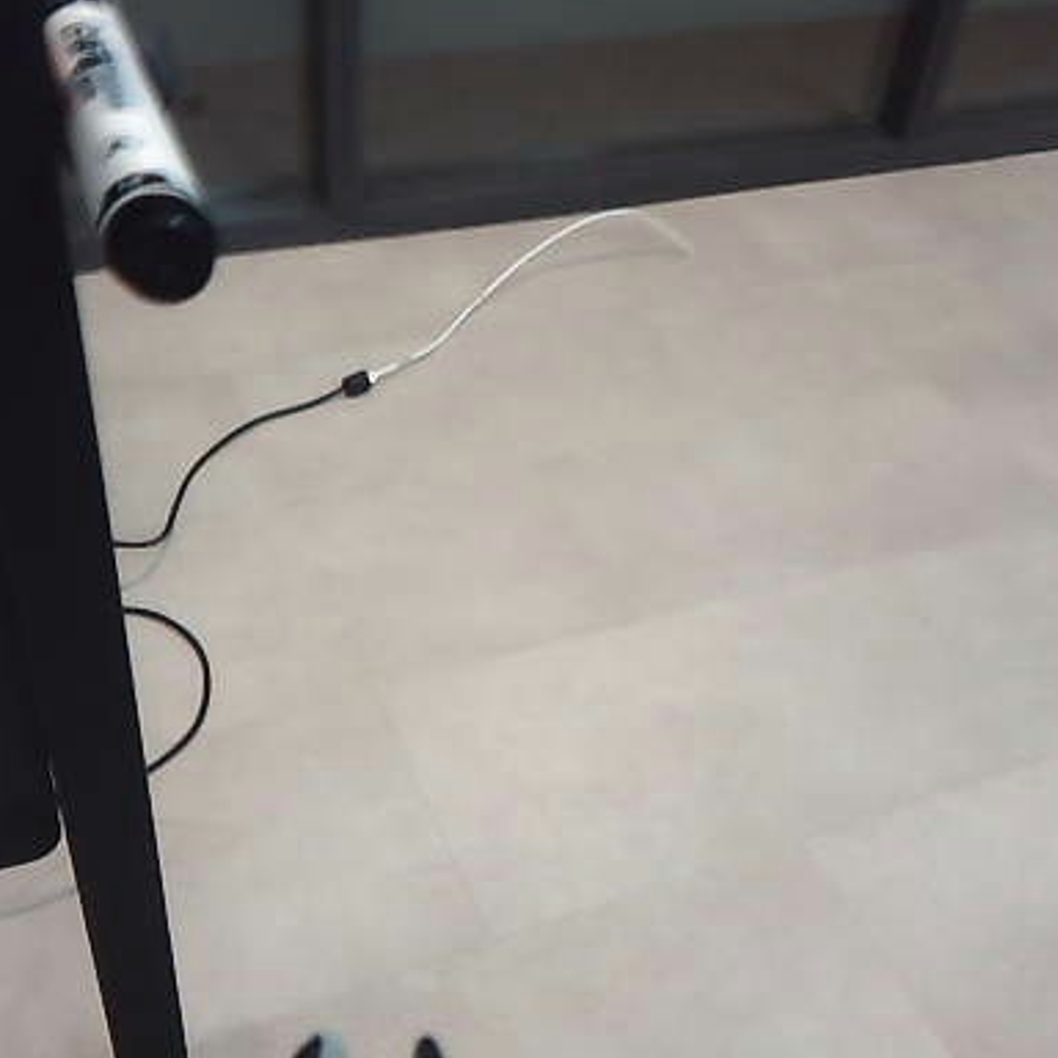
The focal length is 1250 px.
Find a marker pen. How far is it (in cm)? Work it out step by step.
Position in the image: (117, 119)
Edge pixels: (68, 135), (164, 101)
Apparent span = √((164 - 68)² + (135 - 101)²) = 102 px
True span ≈ 1.5 cm
Depth = focal length · true span / apparent span = 1250 · 1.5 / 102 = 18.4 cm
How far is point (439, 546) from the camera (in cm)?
147.4
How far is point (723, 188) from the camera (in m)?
2.26
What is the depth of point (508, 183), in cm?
208.4
